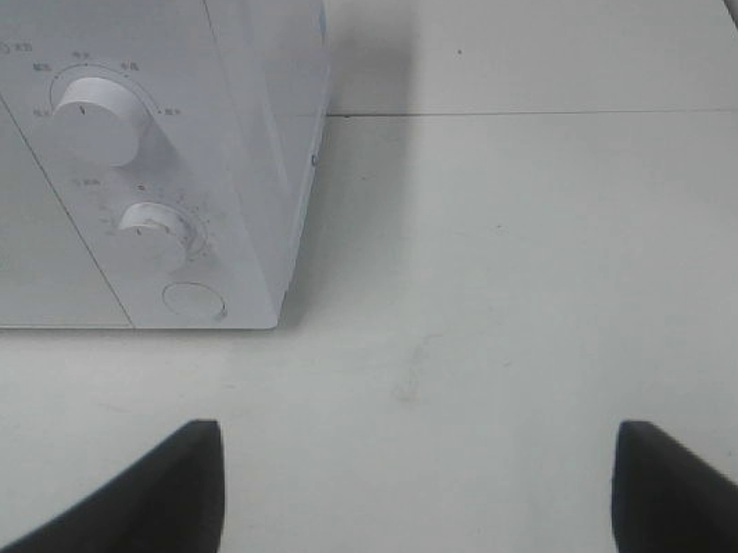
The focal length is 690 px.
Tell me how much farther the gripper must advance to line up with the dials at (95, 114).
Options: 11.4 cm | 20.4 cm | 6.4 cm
20.4 cm
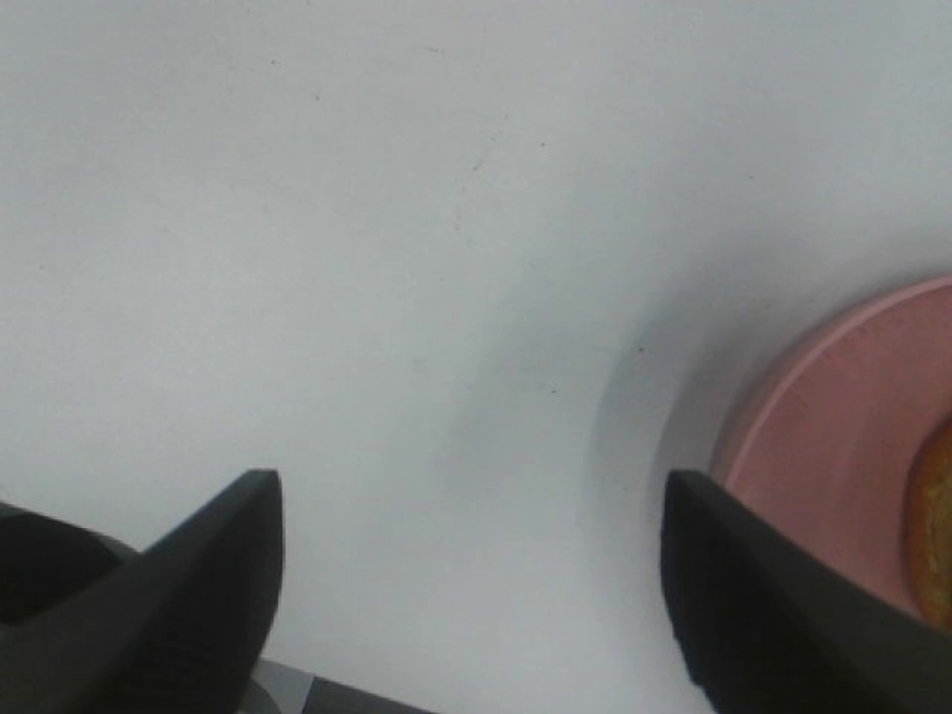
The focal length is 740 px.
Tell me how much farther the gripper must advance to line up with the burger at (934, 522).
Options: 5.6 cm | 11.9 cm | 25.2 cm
11.9 cm
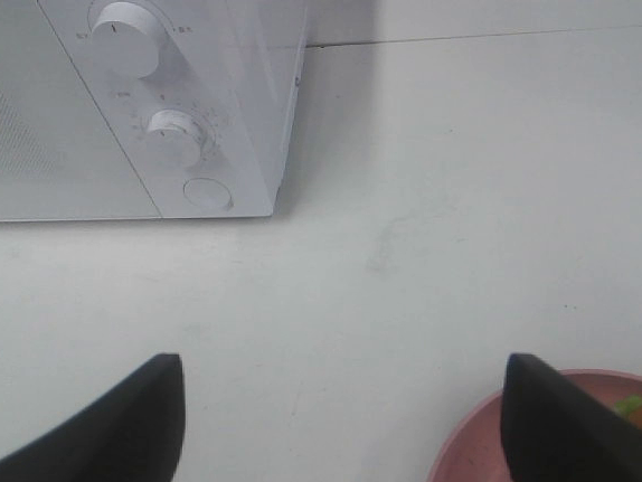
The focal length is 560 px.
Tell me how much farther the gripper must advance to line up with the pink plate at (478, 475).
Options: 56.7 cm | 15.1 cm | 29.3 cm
15.1 cm
